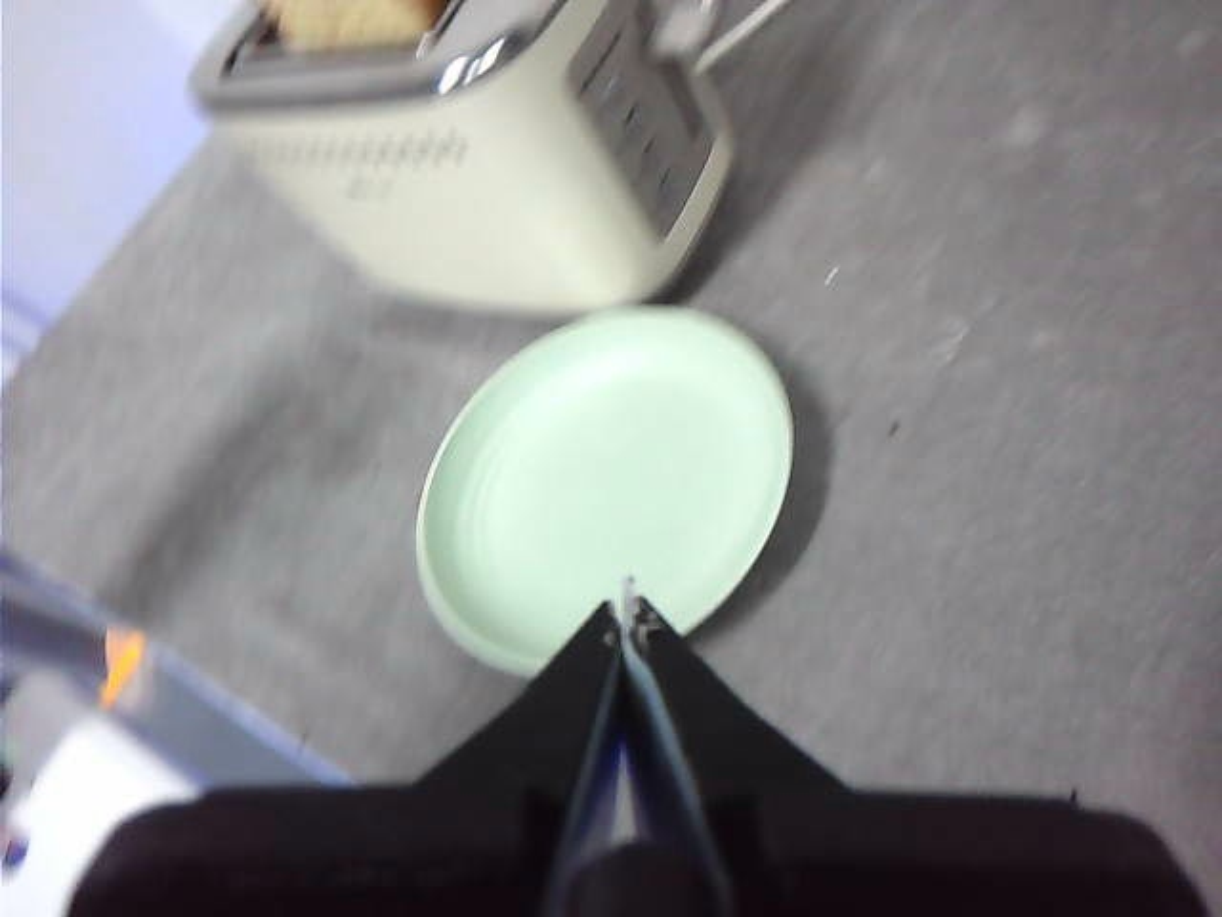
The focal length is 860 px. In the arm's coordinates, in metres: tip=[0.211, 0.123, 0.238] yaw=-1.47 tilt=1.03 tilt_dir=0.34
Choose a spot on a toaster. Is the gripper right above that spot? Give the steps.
Toaster: at (527, 161)
Spot straight below the gripper: (854, 877)
Error right in the image: about -0.084 m
Error up in the image: about 0.275 m
Image right, in the arm's axes = (cos(yaw), sin(yaw)) = (cos(-1.47), sin(-1.47)) = (0.101, -0.995)
Image up, in the arm's axes = (-sin(yaw), cos(yaw)) = (0.995, 0.101)
Move = error right * image right + error up * image up = -0.084 * (0.101, -0.995) + 0.275 * (0.995, 0.101) = (0.265, 0.111) m
New position = tip + move = (0.211, 0.123) + (0.265, 0.111) = (0.476, 0.234) m
Length of the move = sqrt(0.265^2 + 0.111^2) = 0.287 m
Lined up (within 0.02 m)? 0.287 >= 0.02, so no
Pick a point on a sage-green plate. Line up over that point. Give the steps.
Sage-green plate: at (625, 449)
Spot straight below the gripper: (854, 877)
Error right in the image: about -0.085 m
Error up in the image: about 0.203 m
Image right, in the arm's axes = (cos(yaw), sin(yaw)) = (cos(-1.47), sin(-1.47)) = (0.101, -0.995)
Image up, in the arm's axes = (-sin(yaw), cos(yaw)) = (0.995, 0.101)
Move = error right * image right + error up * image up = -0.085 * (0.101, -0.995) + 0.203 * (0.995, 0.101) = (0.193, 0.105) m
New position = tip + move = (0.211, 0.123) + (0.193, 0.105) = (0.404, 0.228) m
Length of the move = sqrt(0.193^2 + 0.105^2) = 0.220 m
Lined up before the move (within 0.02 m)? 0.220 >= 0.02, so no
